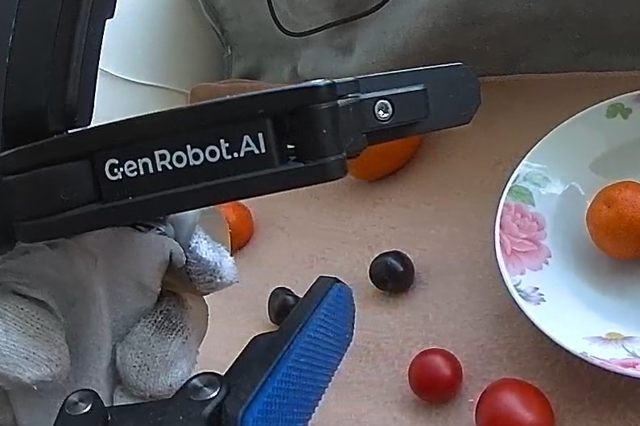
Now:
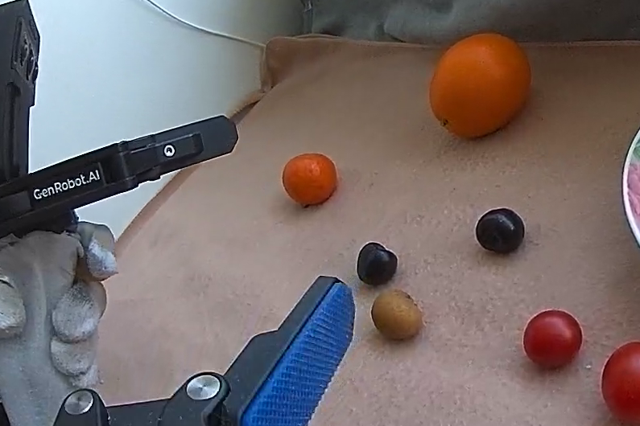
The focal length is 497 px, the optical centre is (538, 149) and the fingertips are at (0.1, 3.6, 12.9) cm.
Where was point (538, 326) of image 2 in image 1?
[421, 363]
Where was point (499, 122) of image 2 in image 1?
[395, 164]
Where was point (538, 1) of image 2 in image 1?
[431, 41]
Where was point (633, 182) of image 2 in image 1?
[506, 223]
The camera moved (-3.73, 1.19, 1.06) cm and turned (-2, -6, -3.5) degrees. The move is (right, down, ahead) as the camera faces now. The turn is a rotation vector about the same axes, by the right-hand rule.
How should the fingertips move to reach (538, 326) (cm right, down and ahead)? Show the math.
In image 1: (421, 363)
Lens distortion: too large to triangulate
Estimated depth ≈ 19.8 cm
Right of the camera ≈ 0.0 cm
Down from the camera ≈ 7.4 cm
Offset = (right, down, depth) - fingertips = (0.0, 7.4, 19.8) - (0.1, 3.6, 12.9) = (-0.1, 3.8, 6.9) cm
Would closing now pinch that exact spot? no
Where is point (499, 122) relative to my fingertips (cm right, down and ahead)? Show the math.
In image 1: (395, 164)
Lens distortion: too large to triangulate
Estimated depth ≈ 32.8 cm
Right of the camera = (x - centre x) × depth / focal length = (499 - 538) × 32.8 / 497 = -2.6 cm
Down from the camera = (y - centre y) × depth / focal length = (122 - 149) × 32.8 / 497 = -1.8 cm
Offset = (right, down, depth) - fingertips = (-2.6, -1.8, 32.8) - (0.1, 3.6, 12.9) = (-2.7, -5.4, 19.9) cm
Would closing now pinch that exact spot? no
